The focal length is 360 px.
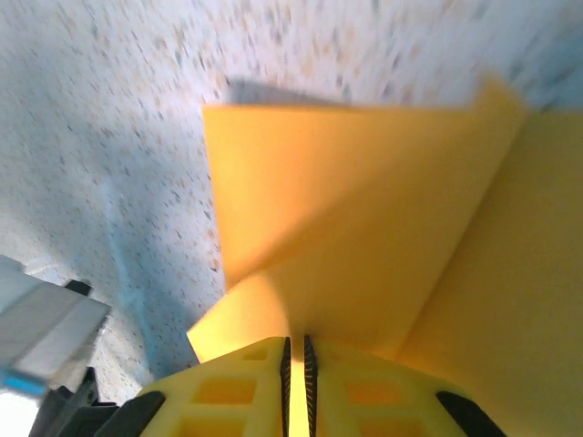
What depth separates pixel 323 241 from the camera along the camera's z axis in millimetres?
80

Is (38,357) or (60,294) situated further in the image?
(60,294)

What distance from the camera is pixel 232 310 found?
0.360ft

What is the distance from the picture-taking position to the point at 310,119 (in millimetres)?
80

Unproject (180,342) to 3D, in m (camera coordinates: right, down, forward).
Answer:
(-0.051, 0.055, 0.162)

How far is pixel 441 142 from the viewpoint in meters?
0.062

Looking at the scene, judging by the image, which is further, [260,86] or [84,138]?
[84,138]

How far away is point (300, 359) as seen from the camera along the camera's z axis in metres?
0.097

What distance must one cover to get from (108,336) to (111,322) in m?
0.018

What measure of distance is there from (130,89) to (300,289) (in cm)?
10.0

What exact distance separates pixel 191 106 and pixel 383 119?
66 millimetres

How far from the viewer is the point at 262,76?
90 millimetres

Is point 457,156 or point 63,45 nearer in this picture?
point 457,156

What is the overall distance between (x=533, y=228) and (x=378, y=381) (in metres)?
0.039

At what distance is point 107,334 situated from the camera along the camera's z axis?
0.225 m

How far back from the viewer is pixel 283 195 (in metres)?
0.086

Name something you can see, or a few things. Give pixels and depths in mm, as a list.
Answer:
- paper (364, 209): 72 mm

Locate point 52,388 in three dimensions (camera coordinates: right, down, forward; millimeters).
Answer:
(-61, 42, 90)
